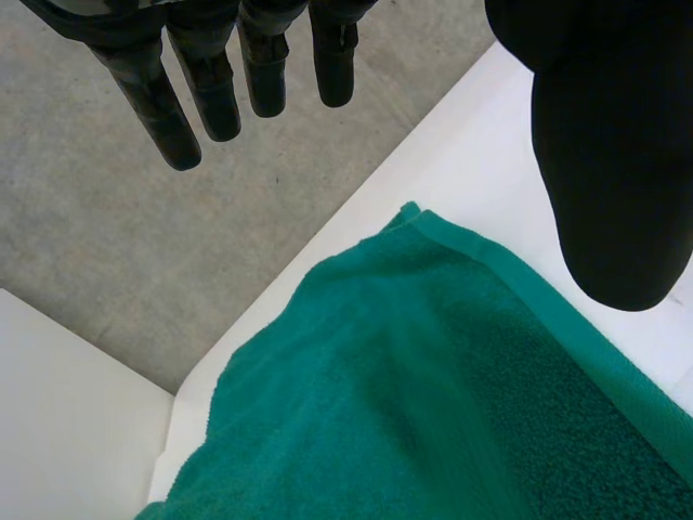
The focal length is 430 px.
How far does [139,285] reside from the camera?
2.028 ft

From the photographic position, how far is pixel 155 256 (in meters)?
0.614

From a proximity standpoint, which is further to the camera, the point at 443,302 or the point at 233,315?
the point at 233,315

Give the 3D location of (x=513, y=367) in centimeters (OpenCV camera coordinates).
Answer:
(8.5, 5.3, 21.6)

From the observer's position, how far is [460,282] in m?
0.289

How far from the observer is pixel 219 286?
0.651 metres

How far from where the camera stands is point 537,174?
0.321m

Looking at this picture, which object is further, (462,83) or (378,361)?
(462,83)

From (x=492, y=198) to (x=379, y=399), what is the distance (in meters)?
0.190

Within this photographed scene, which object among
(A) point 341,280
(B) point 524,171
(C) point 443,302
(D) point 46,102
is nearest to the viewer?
(C) point 443,302

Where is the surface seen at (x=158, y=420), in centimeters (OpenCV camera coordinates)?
(-25.4, 21.2, 56.8)

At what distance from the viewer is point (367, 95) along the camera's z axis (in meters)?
0.644

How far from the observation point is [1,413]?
40.2cm

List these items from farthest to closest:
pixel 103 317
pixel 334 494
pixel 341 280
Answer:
pixel 103 317 > pixel 341 280 > pixel 334 494

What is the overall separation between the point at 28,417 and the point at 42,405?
0.085 feet

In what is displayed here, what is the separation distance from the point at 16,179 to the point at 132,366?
30.0 centimetres

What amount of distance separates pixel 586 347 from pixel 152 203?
57.1 cm

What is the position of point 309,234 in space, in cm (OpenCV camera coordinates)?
(-6.1, -4.6, 67.0)

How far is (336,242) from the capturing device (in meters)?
0.570

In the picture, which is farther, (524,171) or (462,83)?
(462,83)

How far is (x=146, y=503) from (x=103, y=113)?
475mm

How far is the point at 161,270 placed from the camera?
0.622 m

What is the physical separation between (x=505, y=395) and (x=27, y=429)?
44.5cm
